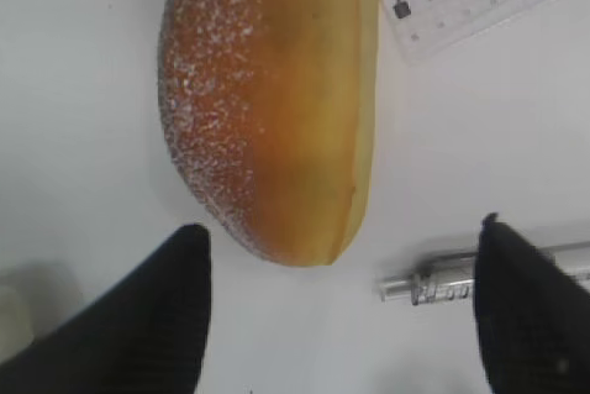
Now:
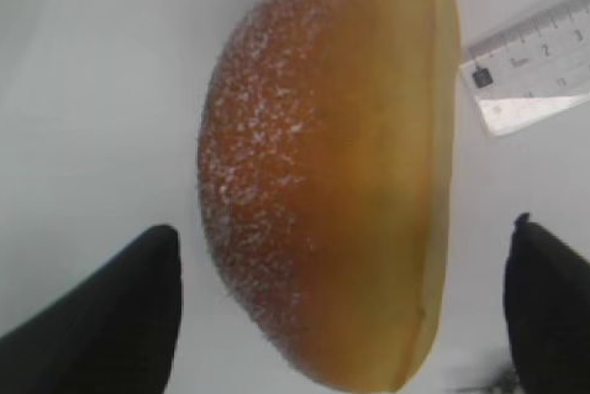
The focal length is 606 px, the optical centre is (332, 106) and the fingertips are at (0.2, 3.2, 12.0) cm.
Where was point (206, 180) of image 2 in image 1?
[170, 76]
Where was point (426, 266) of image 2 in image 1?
[356, 147]
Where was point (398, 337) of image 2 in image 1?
[333, 211]
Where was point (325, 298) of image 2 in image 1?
[273, 174]
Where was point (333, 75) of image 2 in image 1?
out of view
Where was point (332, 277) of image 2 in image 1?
[279, 156]
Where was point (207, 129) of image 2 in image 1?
[170, 32]
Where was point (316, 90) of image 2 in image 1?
[264, 0]
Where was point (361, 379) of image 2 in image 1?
[303, 249]
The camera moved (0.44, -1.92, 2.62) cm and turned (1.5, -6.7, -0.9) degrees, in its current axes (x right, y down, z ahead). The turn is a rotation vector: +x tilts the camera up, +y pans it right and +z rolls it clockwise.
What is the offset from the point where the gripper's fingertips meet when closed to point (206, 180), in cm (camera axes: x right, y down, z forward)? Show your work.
In image 1: (170, 76)
Lens distortion: small
Corrected for the turn = (170, 76) rotated by (-1.5, 6.7, 0.9) degrees = (244, 90)
Parallax in y = 90 - 180 = -90 px
Pixels from centre = 90 - 106 = -16 px
Depth = (focal length * move down - pixels from centre * move ahead) / parallax = (606 * (-1.92) - (-16) * 2.62) / (-90) = (-1163.52 - (-41.92)) / (-90) = -1121.6 / (-90) = 12.5 cm
Right of the camera = (x - centre x) * depth / focal length = (206 - 332) * 12.5 / 606 = -2.6 cm
Down from the camera = (y - centre y) * depth / focal length = (180 - 106) * 12.5 / 606 = 1.5 cm
Offset = (right, down, depth) - fingertips = (-2.6, 1.5, 12.5) - (0.2, 3.2, 12.0) = (-2.8, -1.7, 0.5) cm
Between the fingers? maybe
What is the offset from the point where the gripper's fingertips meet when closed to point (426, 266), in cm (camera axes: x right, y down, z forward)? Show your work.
In image 1: (356, 147)
Lens distortion: small
Corrected for the turn = (356, 147) rotated by (-1.5, 6.7, 0.9) degrees = (427, 164)
Parallax in y = 164 - 266 = -102 px
Pixels from centre = 164 - 106 = 58 px
Depth = (focal length * move down - pixels from centre * move ahead) / parallax = (606 * (-1.92) - 58 * 2.62) / (-102) = (-1163.52 - 151.96) / (-102) = -1315.48 / (-102) = 12.9 cm
Right of the camera = (x - centre x) * depth / focal length = (426 - 332) * 12.9 / 606 = 2.0 cm
Down from the camera = (y - centre y) * depth / focal length = (266 - 106) * 12.9 / 606 = 3.4 cm
Offset = (right, down, depth) - fingertips = (2.0, 3.4, 12.9) - (0.2, 3.2, 12.0) = (1.8, 0.2, 0.9) cm
Between the fingers? maybe
